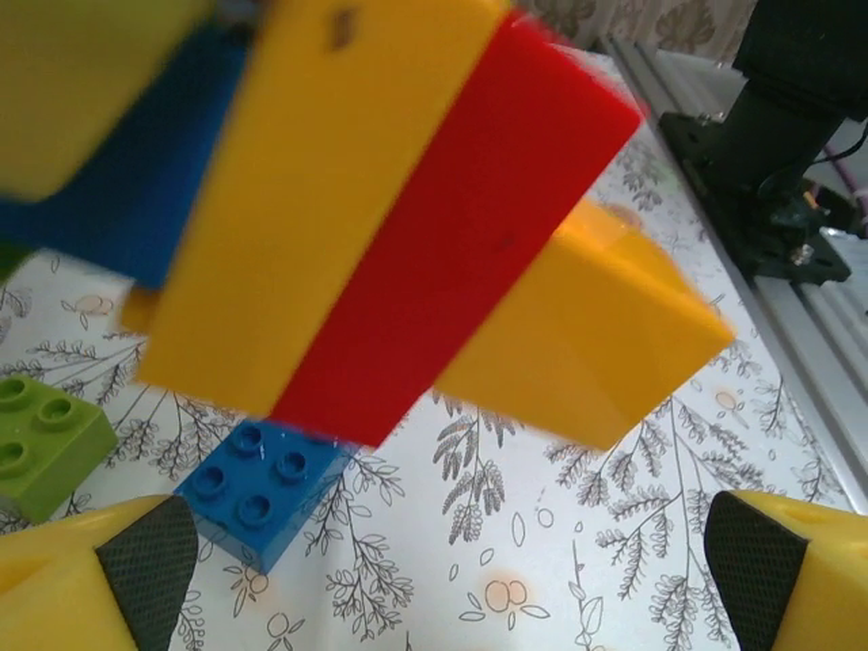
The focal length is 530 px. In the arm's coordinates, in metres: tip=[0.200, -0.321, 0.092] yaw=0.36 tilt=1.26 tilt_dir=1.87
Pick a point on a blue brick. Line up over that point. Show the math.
Blue brick: pixel (266, 491)
Going straight down, the gripper lands at: (406, 645)
Error right in the image ≈ -0.043 m
Error up in the image ≈ 0.032 m
Image right, in the arm's axes = (cos(yaw), sin(yaw)) = (cos(0.36), sin(0.36)) = (0.936, 0.352)
Image up, in the arm's axes = (-sin(yaw), cos(yaw)) = (-0.352, 0.936)
Move = error right × image right + error up × image up = -0.043 × (0.936, 0.352) + 0.032 × (-0.352, 0.936) = (-0.052, 0.015) m
Goal = tip + move = (0.200, -0.321) + (-0.052, 0.015) = (0.148, -0.306) m
Distance to move = √((-0.052)² + 0.015²) = 0.054 m
Already lined up (within 0.02 m)? 0.054 ≥ 0.02, so no
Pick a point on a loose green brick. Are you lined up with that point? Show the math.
Loose green brick: pixel (40, 438)
Going straight down, the gripper lands at: (406, 645)
Error right in the image ≈ -0.110 m
Error up in the image ≈ 0.043 m
Image right, in the arm's axes = (cos(yaw), sin(yaw)) = (cos(0.36), sin(0.36)) = (0.936, 0.352)
Image up, in the arm's axes = (-sin(yaw), cos(yaw)) = (-0.352, 0.936)
Move = error right × image right + error up × image up = -0.110 × (0.936, 0.352) + 0.043 × (-0.352, 0.936) = (-0.118, 0.002) m
Goal = tip + move = (0.200, -0.321) + (-0.118, 0.002) = (0.082, -0.319) m
Distance to move = √((-0.118)² + 0.002²) = 0.118 m
Lined up (within 0.02 m)? 0.118 ≥ 0.02, so no
